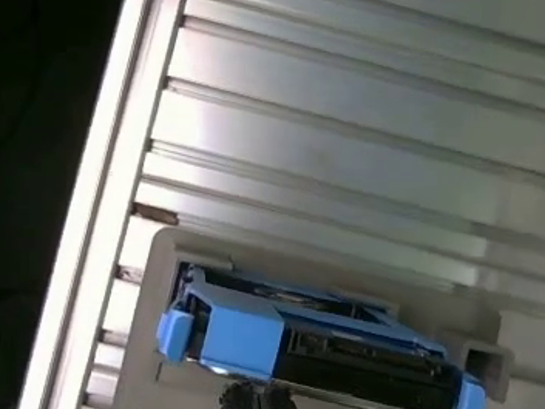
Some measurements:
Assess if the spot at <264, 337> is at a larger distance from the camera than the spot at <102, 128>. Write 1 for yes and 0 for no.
0
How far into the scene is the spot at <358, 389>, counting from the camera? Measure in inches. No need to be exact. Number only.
9
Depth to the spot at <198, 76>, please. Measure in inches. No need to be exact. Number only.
15
